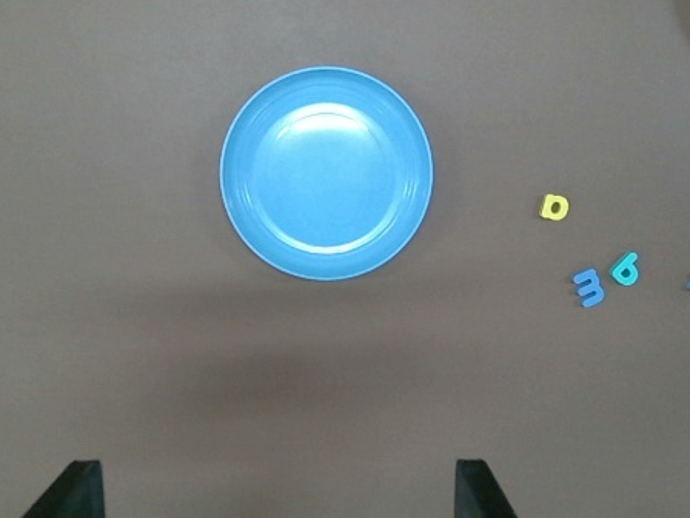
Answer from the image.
In this image, is the blue plate narrower than 8 centimetres?
Nope.

